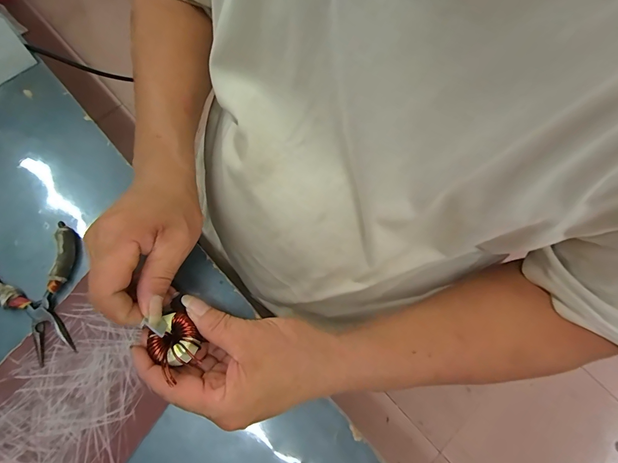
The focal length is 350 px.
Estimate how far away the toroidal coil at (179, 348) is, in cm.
25.9
